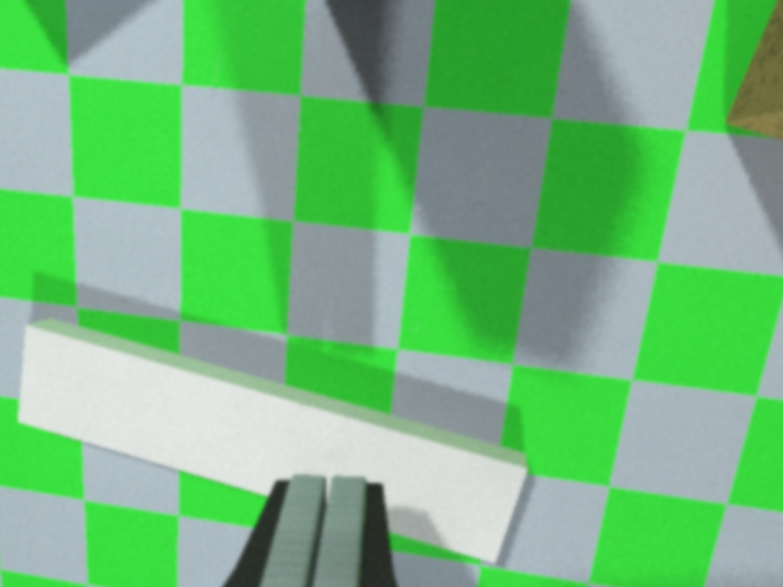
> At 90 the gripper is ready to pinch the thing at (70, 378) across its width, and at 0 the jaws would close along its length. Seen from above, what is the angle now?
approx. 12°
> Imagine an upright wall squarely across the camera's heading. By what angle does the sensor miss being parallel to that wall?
approx. 78°
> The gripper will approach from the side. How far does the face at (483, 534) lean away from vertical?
approx. 90°
